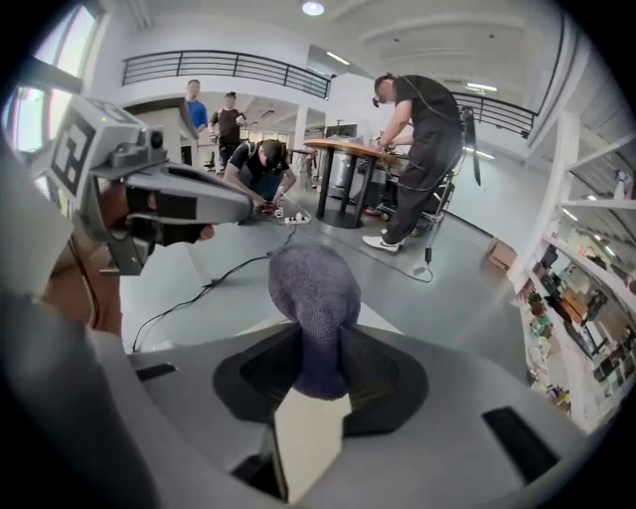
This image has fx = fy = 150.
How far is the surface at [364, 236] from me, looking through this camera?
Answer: 137.8 cm
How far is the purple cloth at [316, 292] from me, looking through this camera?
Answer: 10.5 cm
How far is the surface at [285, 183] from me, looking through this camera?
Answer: 141.8 cm
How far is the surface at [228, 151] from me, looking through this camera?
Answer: 194.2 cm
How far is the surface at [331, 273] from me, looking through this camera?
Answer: 11.4 cm
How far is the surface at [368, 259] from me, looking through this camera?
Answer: 104.0 cm
